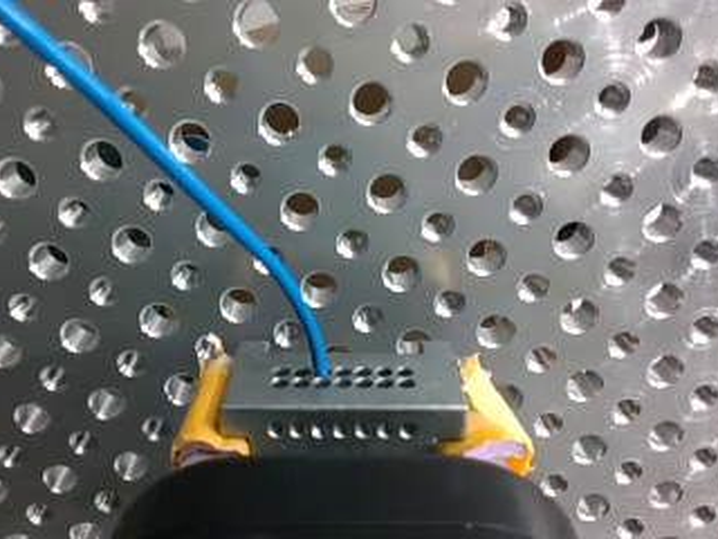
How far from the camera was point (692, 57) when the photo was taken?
0.146 m

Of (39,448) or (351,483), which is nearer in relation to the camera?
(351,483)

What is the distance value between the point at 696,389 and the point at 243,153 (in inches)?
5.14

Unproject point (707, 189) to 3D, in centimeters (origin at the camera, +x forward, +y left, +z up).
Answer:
(15.7, -7.8, 1.8)

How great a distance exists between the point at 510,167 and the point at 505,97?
0.015 m

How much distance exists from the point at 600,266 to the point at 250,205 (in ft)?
0.273

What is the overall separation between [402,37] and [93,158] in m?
0.073

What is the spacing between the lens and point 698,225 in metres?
0.160

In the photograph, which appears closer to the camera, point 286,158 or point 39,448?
point 286,158

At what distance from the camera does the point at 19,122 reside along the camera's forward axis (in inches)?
5.66

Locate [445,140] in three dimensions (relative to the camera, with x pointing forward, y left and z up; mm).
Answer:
(150, -19, 28)

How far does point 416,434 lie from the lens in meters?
0.108

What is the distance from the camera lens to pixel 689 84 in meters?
0.148

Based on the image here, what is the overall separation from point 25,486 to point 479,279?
5.24 inches

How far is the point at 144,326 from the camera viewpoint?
6.43 inches

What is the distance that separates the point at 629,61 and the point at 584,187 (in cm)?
2.7

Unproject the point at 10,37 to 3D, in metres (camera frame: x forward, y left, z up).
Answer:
(0.138, 0.072, 0.048)

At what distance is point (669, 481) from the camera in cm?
19.0

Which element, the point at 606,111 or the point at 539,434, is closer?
the point at 606,111

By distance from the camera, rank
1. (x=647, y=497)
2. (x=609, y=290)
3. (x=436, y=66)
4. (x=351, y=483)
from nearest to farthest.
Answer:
(x=351, y=483) → (x=436, y=66) → (x=609, y=290) → (x=647, y=497)

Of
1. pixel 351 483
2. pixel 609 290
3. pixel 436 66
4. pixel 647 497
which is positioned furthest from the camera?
pixel 647 497

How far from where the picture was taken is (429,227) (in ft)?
0.530

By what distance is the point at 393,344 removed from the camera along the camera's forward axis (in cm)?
16.8
